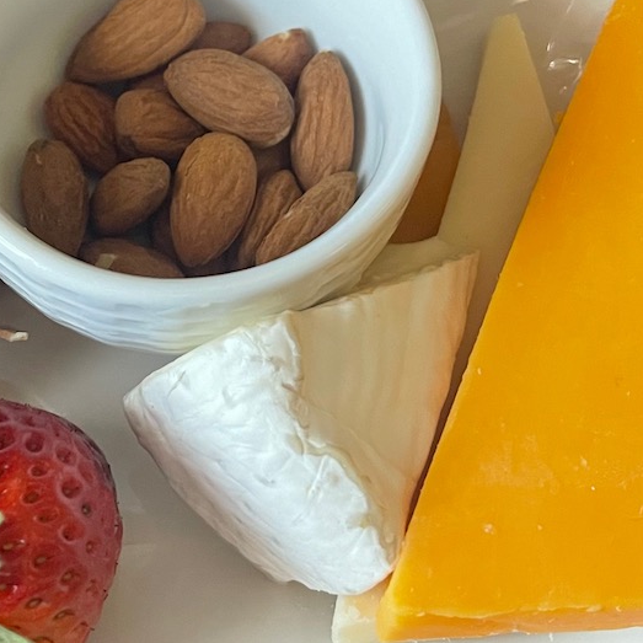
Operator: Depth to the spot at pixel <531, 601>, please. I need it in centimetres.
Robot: 23.6 centimetres.
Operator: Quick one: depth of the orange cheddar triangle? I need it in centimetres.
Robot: 24.7 centimetres.
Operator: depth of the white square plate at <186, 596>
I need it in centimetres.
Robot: 25.9 centimetres.
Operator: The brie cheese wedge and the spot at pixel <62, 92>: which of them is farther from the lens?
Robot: The spot at pixel <62, 92>.
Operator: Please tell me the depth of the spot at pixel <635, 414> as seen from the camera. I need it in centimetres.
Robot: 24.6 centimetres.
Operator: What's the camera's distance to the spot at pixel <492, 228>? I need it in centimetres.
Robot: 27.3 centimetres.
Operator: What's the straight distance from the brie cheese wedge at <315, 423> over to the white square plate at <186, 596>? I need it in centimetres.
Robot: 4.0 centimetres.
